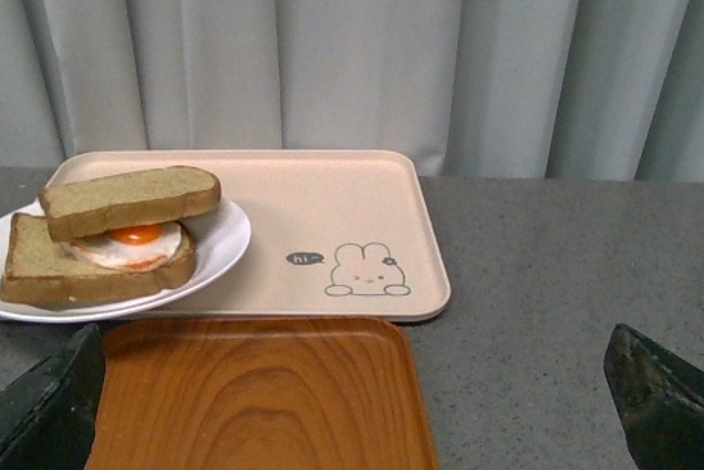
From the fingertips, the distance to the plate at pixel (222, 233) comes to 43 centimeters.
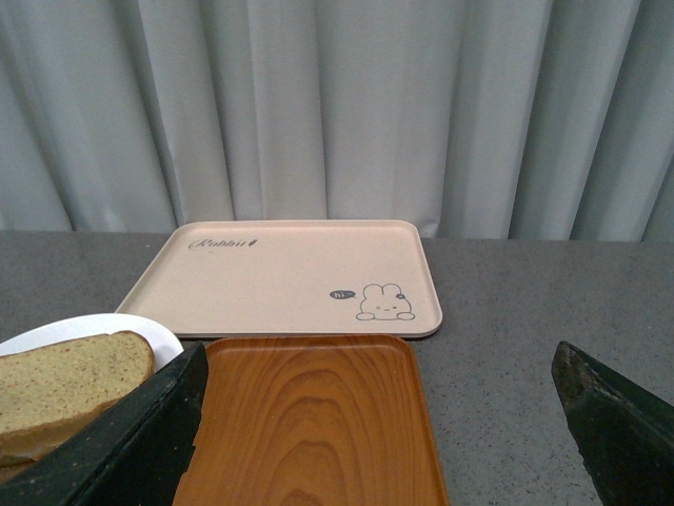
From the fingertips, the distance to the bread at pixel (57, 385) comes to 32 centimeters.
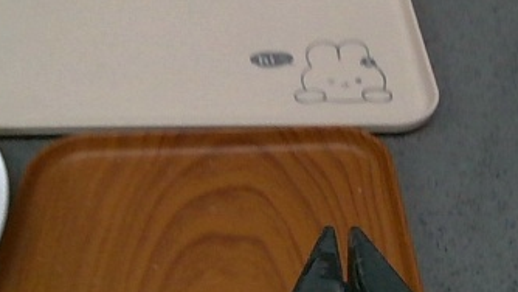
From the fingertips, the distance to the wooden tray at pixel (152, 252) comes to 25 centimeters.
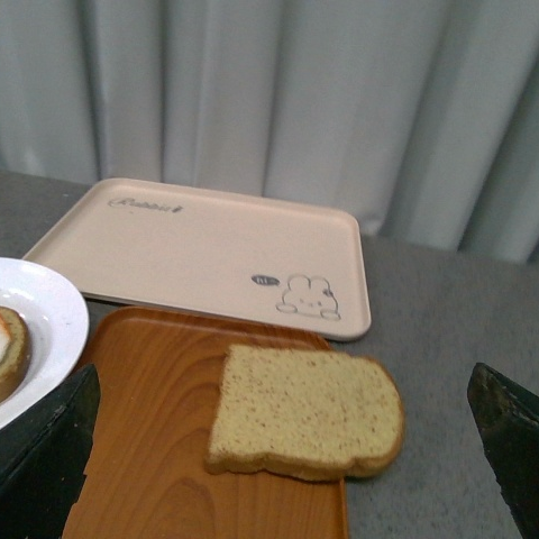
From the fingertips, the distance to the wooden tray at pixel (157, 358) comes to 32 centimeters.
